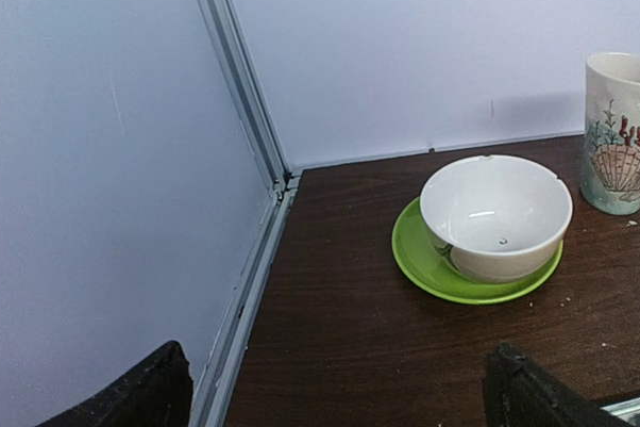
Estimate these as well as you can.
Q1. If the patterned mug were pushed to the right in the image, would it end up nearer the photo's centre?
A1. no

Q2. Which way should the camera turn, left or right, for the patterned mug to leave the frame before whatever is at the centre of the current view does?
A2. left

